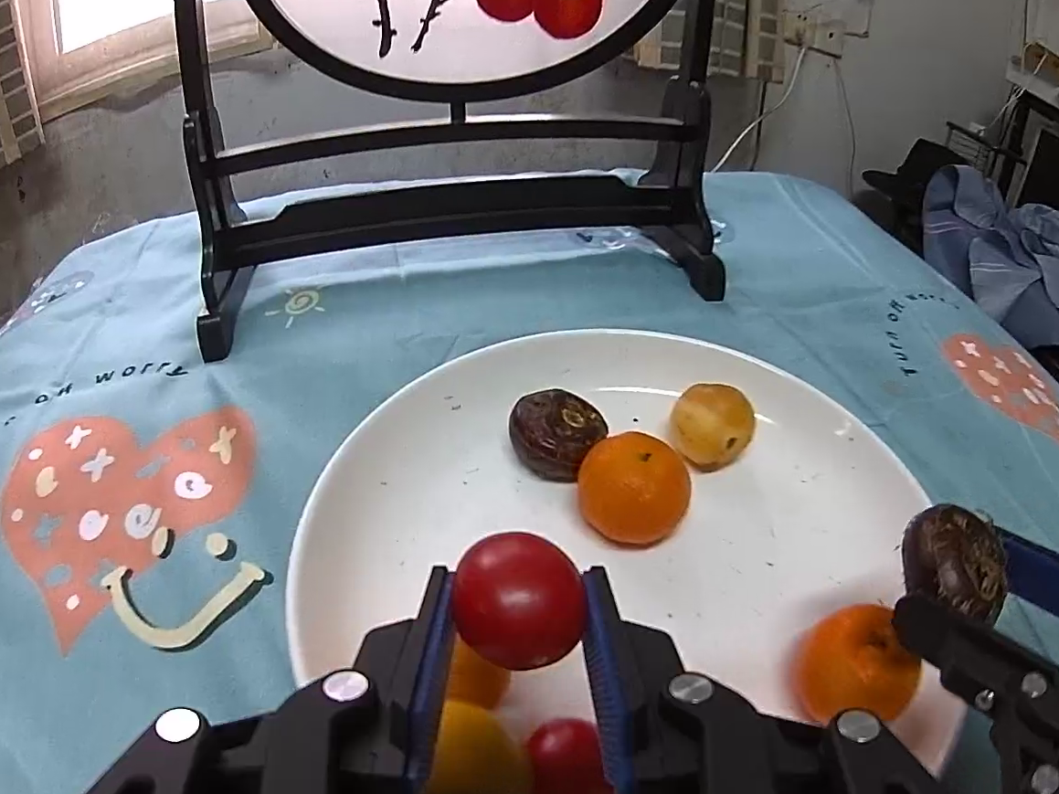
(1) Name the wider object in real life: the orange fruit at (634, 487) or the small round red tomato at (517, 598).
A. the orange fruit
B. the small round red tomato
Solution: A
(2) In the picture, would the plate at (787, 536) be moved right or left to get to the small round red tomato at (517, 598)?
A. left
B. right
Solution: A
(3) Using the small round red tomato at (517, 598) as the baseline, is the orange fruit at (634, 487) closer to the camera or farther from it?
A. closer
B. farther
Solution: B
